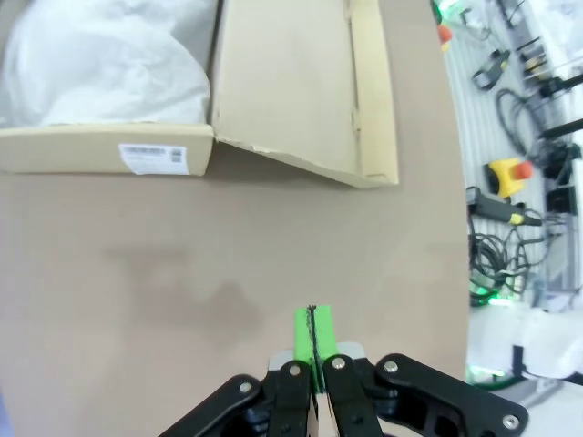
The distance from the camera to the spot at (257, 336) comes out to 319 mm.
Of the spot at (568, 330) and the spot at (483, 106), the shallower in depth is the spot at (568, 330).
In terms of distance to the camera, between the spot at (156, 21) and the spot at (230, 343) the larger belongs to the spot at (230, 343).
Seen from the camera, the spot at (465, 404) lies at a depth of 75 mm.
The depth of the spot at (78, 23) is 194 mm.
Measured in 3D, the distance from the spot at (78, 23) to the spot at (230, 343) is 334 mm.
